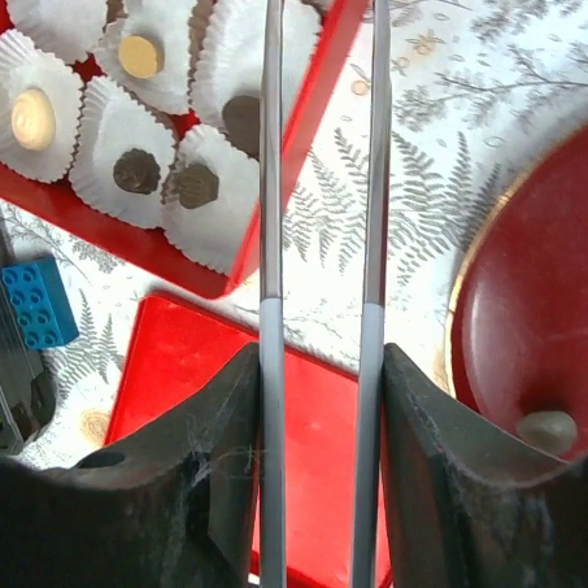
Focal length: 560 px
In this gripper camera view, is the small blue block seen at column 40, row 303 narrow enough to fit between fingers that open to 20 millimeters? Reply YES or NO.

NO.

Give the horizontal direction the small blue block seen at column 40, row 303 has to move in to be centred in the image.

Right.

